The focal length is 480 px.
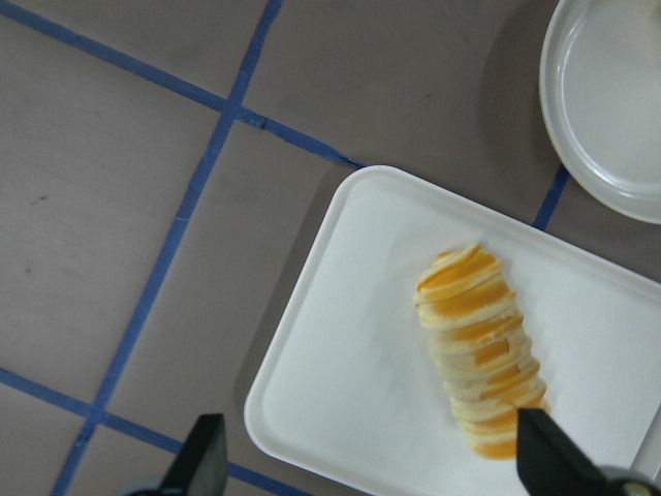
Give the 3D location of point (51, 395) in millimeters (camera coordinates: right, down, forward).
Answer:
(-201, 105, 341)

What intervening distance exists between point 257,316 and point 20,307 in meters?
0.17

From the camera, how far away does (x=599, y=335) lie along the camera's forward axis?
0.36 m

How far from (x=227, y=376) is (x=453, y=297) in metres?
0.17

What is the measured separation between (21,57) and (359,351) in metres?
0.31

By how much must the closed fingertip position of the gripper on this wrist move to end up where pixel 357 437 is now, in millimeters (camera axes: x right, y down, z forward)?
(7, 82, 193)

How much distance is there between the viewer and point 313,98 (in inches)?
13.26

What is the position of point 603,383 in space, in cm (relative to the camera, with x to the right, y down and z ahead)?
(20.4, 10.2, 36.1)

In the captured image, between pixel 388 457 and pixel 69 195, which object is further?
pixel 388 457

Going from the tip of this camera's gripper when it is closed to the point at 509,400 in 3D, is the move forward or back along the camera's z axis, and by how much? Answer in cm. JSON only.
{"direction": "forward", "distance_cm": 15.5}

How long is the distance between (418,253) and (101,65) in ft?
0.84

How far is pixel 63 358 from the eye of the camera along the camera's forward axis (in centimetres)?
34.0

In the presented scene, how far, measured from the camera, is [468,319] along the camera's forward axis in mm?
310

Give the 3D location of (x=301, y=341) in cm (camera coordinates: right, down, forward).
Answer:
(-2.3, 6.7, 34.6)

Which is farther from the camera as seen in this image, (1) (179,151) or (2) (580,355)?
(2) (580,355)

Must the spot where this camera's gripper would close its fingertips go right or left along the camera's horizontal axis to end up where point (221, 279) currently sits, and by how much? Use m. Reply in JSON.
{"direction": "left", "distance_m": 0.091}

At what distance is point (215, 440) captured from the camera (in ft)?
0.43

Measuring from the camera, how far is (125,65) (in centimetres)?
32.9

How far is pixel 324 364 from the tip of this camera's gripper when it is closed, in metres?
0.19

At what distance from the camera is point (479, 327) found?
0.31m

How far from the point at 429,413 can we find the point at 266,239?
0.17m

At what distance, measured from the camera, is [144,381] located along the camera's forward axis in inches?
13.54

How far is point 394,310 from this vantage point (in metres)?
0.35

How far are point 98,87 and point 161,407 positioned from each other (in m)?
0.23

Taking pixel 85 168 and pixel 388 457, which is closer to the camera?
pixel 85 168
